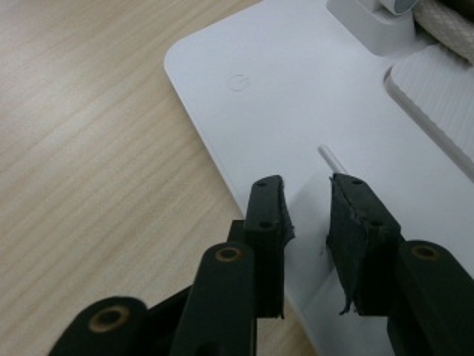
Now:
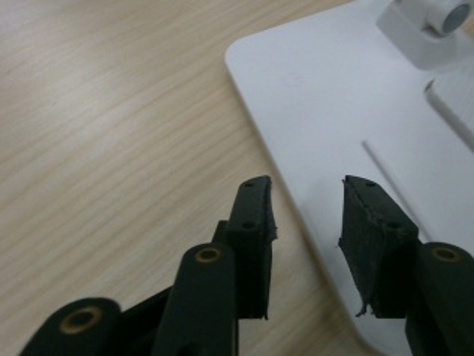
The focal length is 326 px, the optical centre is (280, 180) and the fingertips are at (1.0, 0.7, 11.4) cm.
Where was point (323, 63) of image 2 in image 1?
[271, 59]
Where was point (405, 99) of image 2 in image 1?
[362, 92]
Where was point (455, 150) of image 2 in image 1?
[419, 145]
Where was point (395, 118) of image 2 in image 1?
[353, 115]
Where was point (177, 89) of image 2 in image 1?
[118, 103]
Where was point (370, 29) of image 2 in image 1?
[318, 14]
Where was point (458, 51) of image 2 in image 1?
[413, 32]
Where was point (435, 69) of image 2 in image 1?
[392, 54]
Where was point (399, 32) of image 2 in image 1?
[351, 14]
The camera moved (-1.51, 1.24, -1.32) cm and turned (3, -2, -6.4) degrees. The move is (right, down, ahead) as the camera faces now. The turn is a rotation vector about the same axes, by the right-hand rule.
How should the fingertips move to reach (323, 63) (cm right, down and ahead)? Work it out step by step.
In image 1: (271, 59)
Lens distortion: small
Corrected for the turn = (271, 59) rotated by (-3, 2, 6.4) degrees = (295, 78)
Shift in x = 295 − 323 = -28 px
Pixels from centre = 295 − 280 = 15 px
Depth = (focal length × move right − pixels from centre × move ahead) ÷ shift = (326 × (-1.51) − 15 × (-1.32)) ÷ (-28) = (-492.26 − (-19.8)) ÷ (-28) = -472.46 ÷ (-28) = 16.9 cm
Right of the camera = (x − centre x) × depth ÷ focal length = (323 − 280) × 16.9 ÷ 326 = 2.2 cm
Down from the camera = (y − centre y) × depth ÷ focal length = (63 − 180) × 16.9 ÷ 326 = -6.1 cm
Offset = (right, down, depth) − fingertips = (2.2, -6.1, 16.9) − (1.0, 0.7, 11.4) = (1.2, -6.8, 5.5) cm
If I closed now, would that point be between the fingertips? no
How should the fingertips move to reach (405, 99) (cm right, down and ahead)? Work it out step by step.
In image 1: (362, 92)
Lens distortion: small
Corrected for the turn = (362, 92) rotated by (-3, 2, 6.4) degrees = (382, 120)
Shift in x = 382 − 405 = -23 px
Pixels from centre = 382 − 280 = 102 px
Depth = (focal length × move right − pixels from centre × move ahead) ÷ shift = (326 × (-1.51) − 102 × (-1.32)) ÷ (-23) = (-492.26 − (-134.64)) ÷ (-23) = -357.62 ÷ (-23) = 15.5 cm
Right of the camera = (x − centre x) × depth ÷ focal length = (405 − 280) × 15.5 ÷ 326 = 5.9 cm
Down from the camera = (y − centre y) × depth ÷ focal length = (99 − 180) × 15.5 ÷ 326 = -3.9 cm
Offset = (right, down, depth) − fingertips = (5.9, -3.9, 15.5) − (1.0, 0.7, 11.4) = (4.9, -4.6, 4.1) cm
If I closed now, would that point be between the fingertips? no
